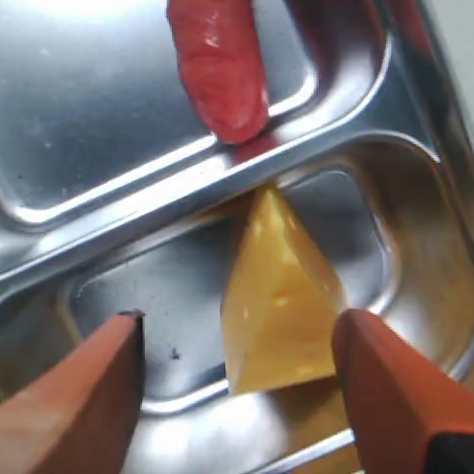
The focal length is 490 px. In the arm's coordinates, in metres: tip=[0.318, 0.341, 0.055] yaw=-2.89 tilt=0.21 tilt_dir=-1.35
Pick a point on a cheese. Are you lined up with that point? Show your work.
Cheese: at (278, 297)
Going straight down, the gripper lands at: (244, 316)
Gap right in the image ~ 0.009 m
Gap up in the image ~ 0.007 m
Image right, in the arm's axes = (cos(yaw), sin(yaw)) = (cos(-2.89), sin(-2.89)) = (-0.969, -0.249)
Image up, in the arm's axes = (-sin(yaw), cos(yaw)) = (0.249, -0.969)
Move = gap right * image right + gap up * image up = 0.009 * (-0.969, -0.249) + 0.007 * (0.249, -0.969) = (-0.007, -0.009) m
Goal = tip + move = (0.318, 0.341) + (-0.007, -0.009) = (0.311, 0.332) m
Length of the move = sqrt((-0.007)**2 + (-0.009)**2) = 0.011 m
Lined up (within 0.02 m)? 0.011 < 0.02, so yes
